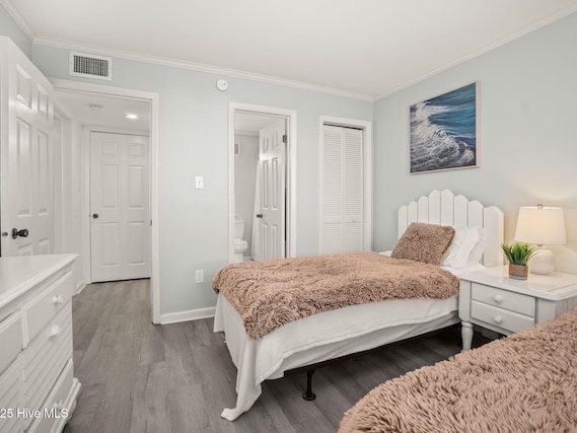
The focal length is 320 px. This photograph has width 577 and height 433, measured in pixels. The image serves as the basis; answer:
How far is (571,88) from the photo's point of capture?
83.5 inches

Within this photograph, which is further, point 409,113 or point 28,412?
point 409,113

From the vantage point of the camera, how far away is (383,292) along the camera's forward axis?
202cm

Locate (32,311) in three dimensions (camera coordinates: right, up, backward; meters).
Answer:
(-0.93, -0.35, -1.21)

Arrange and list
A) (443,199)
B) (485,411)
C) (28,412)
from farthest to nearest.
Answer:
(443,199), (28,412), (485,411)

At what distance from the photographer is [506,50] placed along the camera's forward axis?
251cm

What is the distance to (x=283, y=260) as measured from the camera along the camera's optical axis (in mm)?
2745

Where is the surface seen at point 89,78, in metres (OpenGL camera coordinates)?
(-1.69, 1.18, -2.82)

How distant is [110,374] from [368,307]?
1732 millimetres

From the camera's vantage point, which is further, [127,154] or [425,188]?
[127,154]

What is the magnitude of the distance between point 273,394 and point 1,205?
1.90 meters

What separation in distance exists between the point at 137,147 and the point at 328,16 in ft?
11.7

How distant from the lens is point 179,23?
7.90ft

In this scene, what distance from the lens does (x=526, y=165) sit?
239 centimetres

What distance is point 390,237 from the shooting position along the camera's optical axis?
373cm

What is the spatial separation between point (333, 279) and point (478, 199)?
5.38 feet

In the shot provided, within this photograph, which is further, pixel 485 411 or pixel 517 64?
pixel 517 64

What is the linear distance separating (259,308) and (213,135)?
2.06 meters

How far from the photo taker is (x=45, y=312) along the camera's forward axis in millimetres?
1324

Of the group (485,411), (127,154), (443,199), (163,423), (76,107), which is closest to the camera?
(485,411)

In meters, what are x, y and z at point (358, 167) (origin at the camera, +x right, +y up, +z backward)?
(0.87, 0.60, -3.98)

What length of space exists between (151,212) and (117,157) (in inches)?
85.3

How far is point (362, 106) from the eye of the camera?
3.92m
